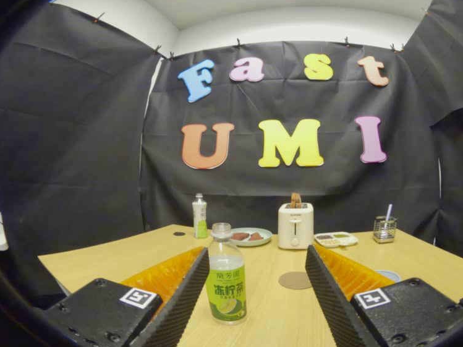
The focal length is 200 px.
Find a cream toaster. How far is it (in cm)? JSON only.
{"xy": [295, 213], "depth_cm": 61.5}
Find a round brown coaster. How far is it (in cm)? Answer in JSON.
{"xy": [295, 281], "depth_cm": 37.7}
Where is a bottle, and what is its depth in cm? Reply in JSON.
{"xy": [227, 260], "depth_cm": 22.5}
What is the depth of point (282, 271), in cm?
43.7
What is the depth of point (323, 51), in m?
1.018
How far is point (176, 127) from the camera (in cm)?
103.8
